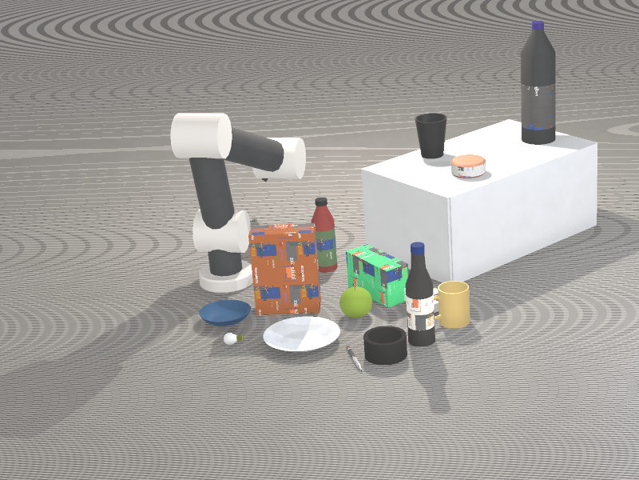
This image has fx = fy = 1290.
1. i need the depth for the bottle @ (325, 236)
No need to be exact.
Approximately 3.2 metres.
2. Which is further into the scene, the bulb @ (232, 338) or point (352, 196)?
Point (352, 196).
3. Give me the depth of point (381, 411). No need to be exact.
Approximately 2.6 metres.
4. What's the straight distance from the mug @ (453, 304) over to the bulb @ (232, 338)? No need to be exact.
Approximately 0.5 metres.
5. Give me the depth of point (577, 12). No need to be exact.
Approximately 5.7 metres.
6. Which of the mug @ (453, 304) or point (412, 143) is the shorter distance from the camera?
The mug @ (453, 304).
